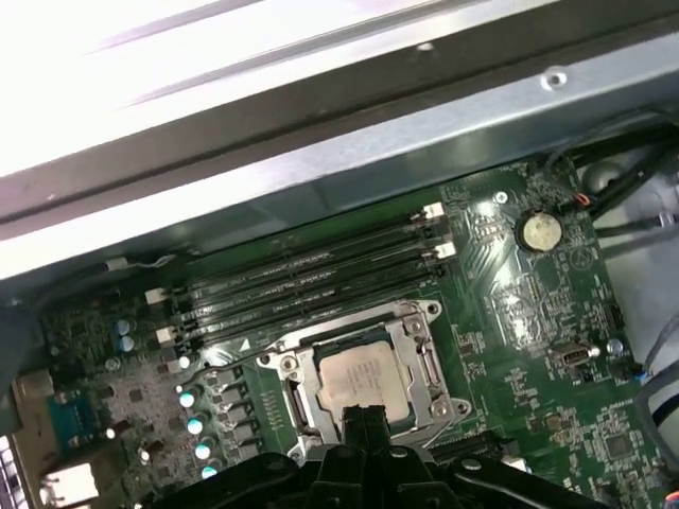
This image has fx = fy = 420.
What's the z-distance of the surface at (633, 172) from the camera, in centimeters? approximately 23.1 centimeters
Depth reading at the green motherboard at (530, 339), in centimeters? approximately 22.5 centimeters
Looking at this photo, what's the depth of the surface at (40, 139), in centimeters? approximately 25.2 centimeters
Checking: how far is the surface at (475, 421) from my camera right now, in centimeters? approximately 22.5 centimeters
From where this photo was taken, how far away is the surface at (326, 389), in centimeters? approximately 22.0 centimeters
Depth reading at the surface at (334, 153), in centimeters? approximately 7.8 centimeters
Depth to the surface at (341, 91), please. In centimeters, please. approximately 7.6 centimeters
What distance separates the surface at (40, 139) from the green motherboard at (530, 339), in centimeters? approximately 30.7 centimeters
